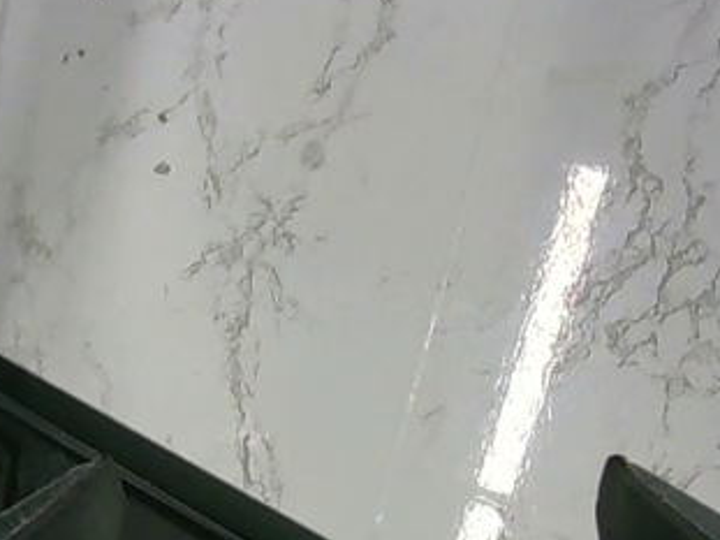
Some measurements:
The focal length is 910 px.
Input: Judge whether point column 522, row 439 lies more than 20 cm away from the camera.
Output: yes
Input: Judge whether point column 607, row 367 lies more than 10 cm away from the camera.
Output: yes
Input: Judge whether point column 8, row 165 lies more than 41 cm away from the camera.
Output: yes
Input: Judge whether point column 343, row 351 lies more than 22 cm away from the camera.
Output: yes
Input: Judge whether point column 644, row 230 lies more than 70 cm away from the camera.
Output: no
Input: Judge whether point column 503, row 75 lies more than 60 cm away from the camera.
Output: no
